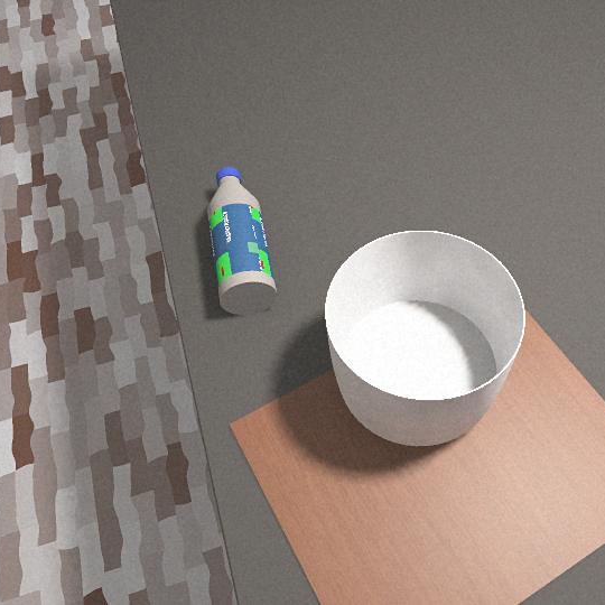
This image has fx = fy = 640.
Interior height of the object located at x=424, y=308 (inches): 4.7
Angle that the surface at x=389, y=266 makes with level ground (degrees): 89
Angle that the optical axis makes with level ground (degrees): 57
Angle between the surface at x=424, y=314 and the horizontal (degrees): 0
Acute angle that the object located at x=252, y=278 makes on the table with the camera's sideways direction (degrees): 80
